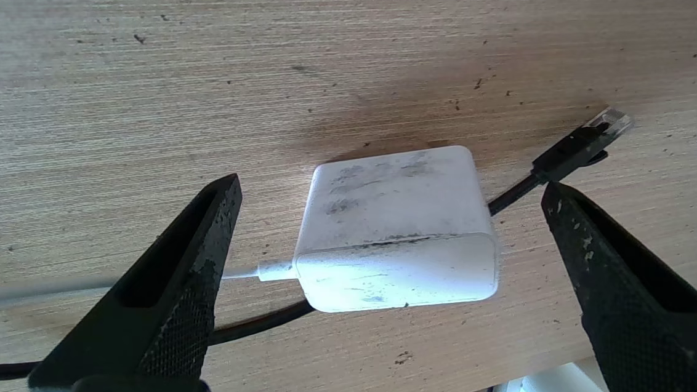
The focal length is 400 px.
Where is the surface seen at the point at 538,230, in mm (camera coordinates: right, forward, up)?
(94, 195, -17)

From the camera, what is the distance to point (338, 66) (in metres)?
0.126

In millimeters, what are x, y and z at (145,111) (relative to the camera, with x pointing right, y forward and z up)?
(-59, 119, 25)

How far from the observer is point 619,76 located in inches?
6.16

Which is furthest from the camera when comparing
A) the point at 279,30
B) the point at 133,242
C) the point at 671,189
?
the point at 671,189

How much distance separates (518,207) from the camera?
0.597 ft

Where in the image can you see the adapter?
[396,228]

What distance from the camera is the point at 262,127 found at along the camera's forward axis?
0.130 metres

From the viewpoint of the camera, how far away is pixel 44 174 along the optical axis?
0.398 feet

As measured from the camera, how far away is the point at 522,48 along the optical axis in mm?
138

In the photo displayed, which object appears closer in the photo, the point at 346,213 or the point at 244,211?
the point at 346,213

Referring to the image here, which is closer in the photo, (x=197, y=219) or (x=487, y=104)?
(x=197, y=219)

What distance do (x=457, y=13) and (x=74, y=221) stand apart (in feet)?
0.457

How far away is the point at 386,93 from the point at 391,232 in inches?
2.04

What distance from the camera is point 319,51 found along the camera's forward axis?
0.122 m

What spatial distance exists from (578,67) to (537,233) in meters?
0.082

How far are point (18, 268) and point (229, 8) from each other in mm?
111

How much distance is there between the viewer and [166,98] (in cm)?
11.8
